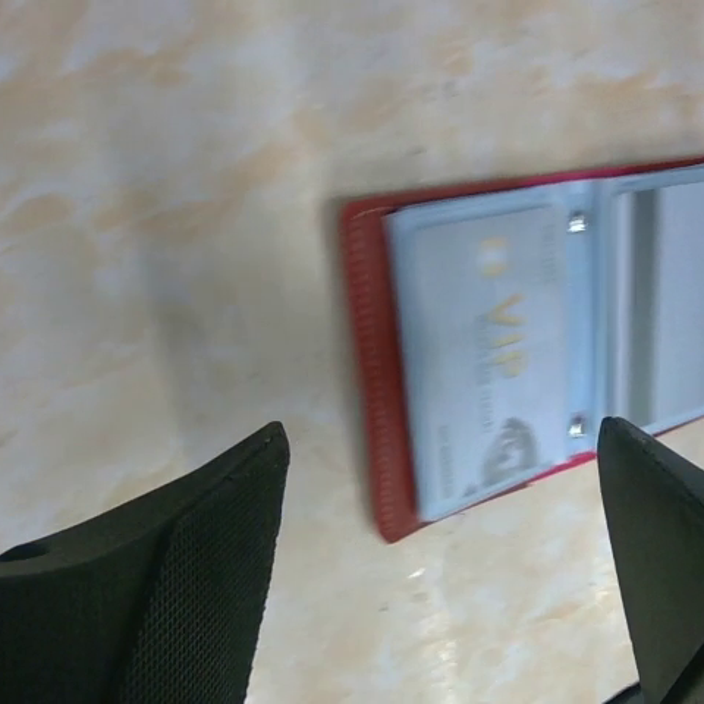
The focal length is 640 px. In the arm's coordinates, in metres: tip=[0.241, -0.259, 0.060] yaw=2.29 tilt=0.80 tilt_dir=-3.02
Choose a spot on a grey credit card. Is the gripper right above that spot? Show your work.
Grey credit card: pixel (474, 245)
Where the gripper would land: (380, 392)
Error right in the picture ≈ 0.026 m
Error up in the picture ≈ 0.041 m
Picture right, in the arm's axes = (cos(yaw), sin(yaw)) = (cos(2.29), sin(2.29)) = (-0.659, 0.752)
Picture up, in the arm's axes = (-sin(yaw), cos(yaw)) = (-0.752, -0.659)
Move = error right × picture right + error up × picture up = 0.026 × (-0.659, 0.752) + 0.041 × (-0.752, -0.659) = (-0.048, -0.007) m
New position = tip + move = (0.241, -0.259) + (-0.048, -0.007) = (0.193, -0.266) m
Distance to move = √((-0.048)² + (-0.007)²) = 0.049 m
Lined up (within 0.02 m)? 0.049 ≥ 0.02, so no
